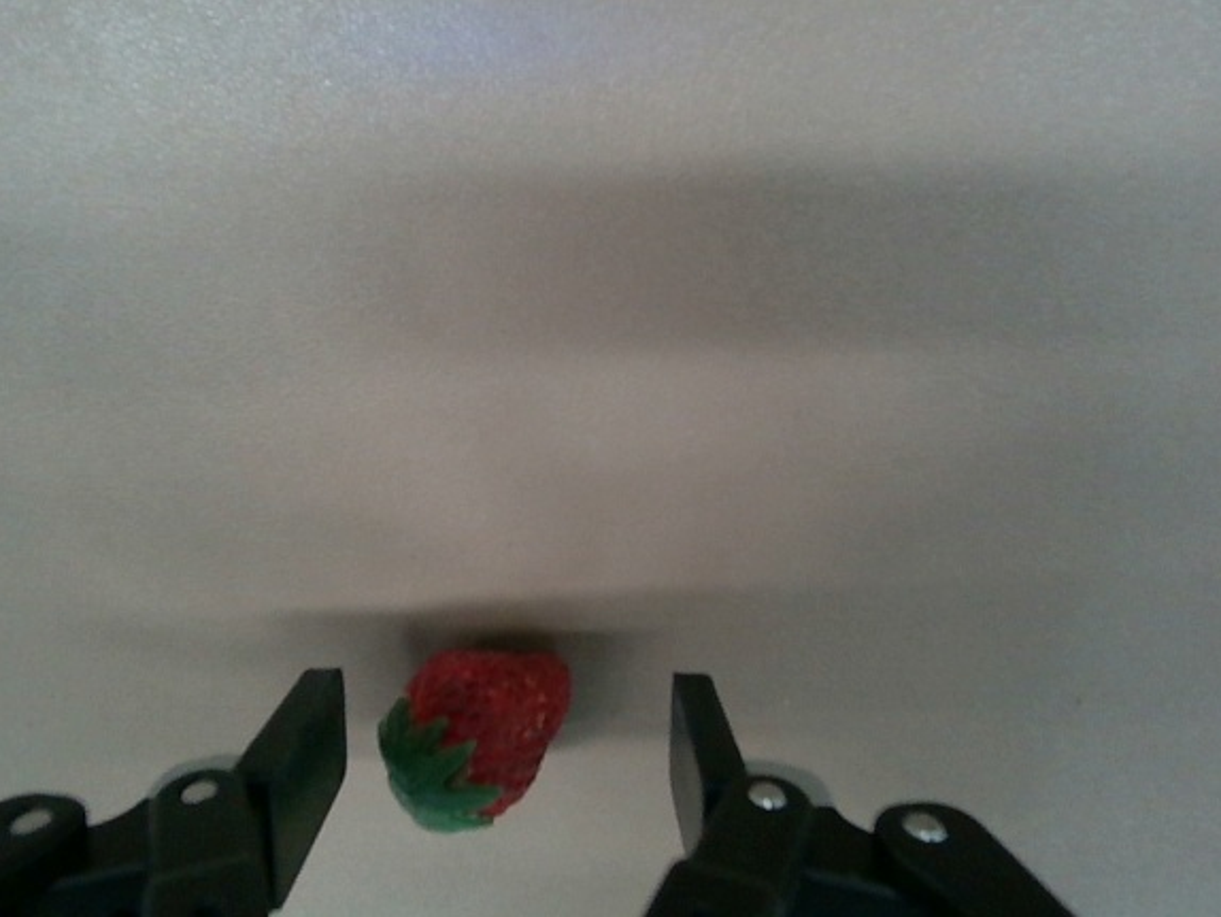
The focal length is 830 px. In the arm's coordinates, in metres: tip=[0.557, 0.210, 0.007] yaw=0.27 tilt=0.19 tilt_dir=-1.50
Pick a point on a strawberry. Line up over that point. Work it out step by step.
Strawberry: pixel (473, 724)
Going straight down, the gripper lands at: (512, 709)
Offset right in the picture ≈ -0.005 m
Offset up in the picture ≈ 0.007 m
Picture right, in the arm's axes = (cos(yaw), sin(yaw)) = (cos(0.27), sin(0.27)) = (0.964, 0.267)
Picture up, in the arm's axes = (-sin(yaw), cos(yaw)) = (-0.267, 0.964)
Move = offset right · picture right + offset up · picture up = -0.005 · (0.964, 0.267) + 0.007 · (-0.267, 0.964) = (-0.007, 0.005) m
Goal = tip + move = (0.557, 0.210) + (-0.007, 0.005) = (0.550, 0.215) m
Distance to move = √((-0.007)² + 0.005²) = 0.009 m
Lined up to begin with (within 0.02 m)? 0.009 < 0.02, so yes
